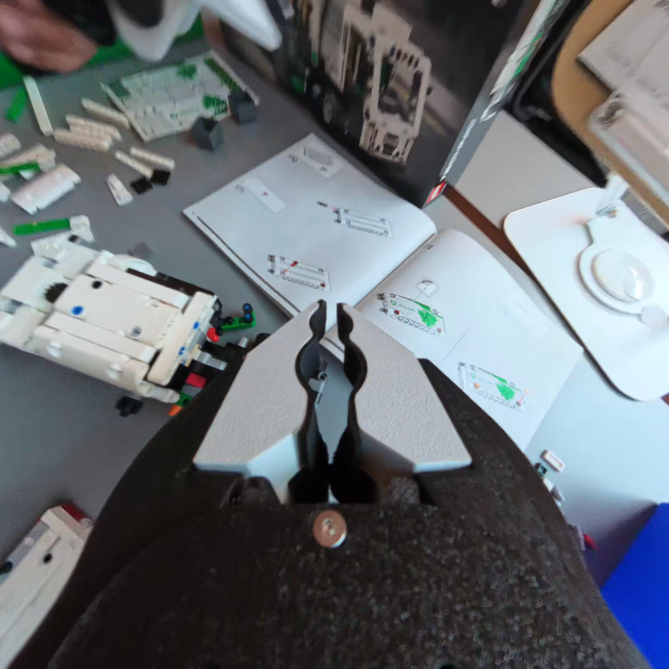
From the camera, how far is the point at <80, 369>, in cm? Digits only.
14.5
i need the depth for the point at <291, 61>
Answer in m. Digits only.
0.309
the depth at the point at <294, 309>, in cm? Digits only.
23.7
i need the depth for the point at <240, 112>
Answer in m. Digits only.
0.320
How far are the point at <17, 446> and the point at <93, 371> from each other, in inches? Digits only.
5.5
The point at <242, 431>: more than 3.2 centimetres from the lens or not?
yes
